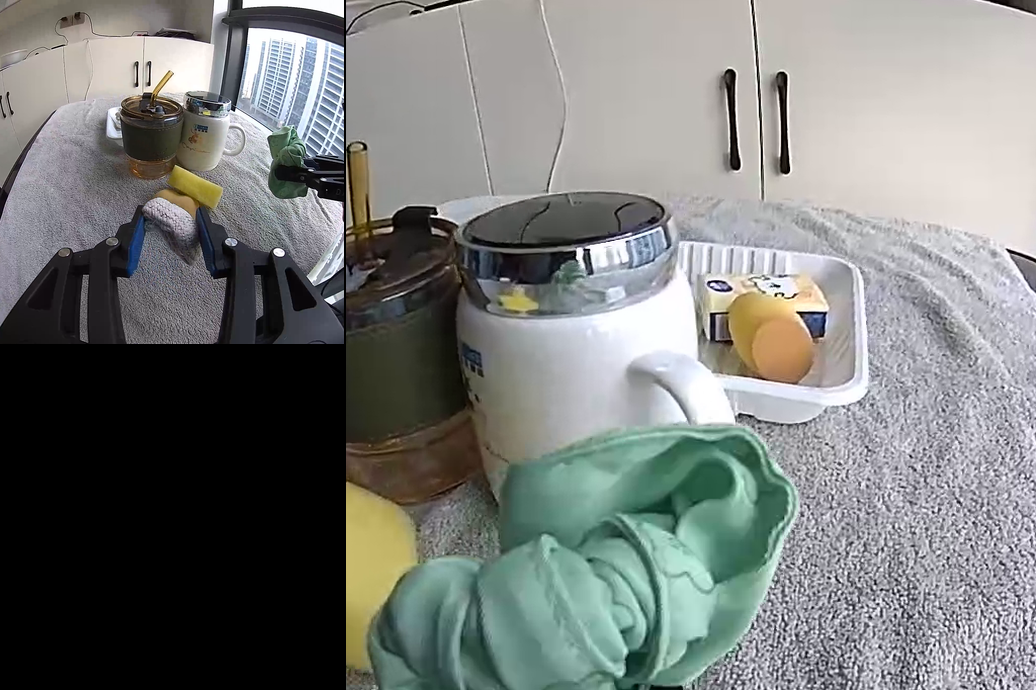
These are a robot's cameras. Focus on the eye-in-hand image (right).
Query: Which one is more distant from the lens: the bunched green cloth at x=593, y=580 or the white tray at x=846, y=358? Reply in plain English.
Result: The white tray, I'd say.
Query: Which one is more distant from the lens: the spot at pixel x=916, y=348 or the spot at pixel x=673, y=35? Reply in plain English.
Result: The spot at pixel x=673, y=35, I'd say.
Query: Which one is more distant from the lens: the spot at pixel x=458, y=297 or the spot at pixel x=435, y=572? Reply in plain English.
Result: The spot at pixel x=458, y=297, I'd say.
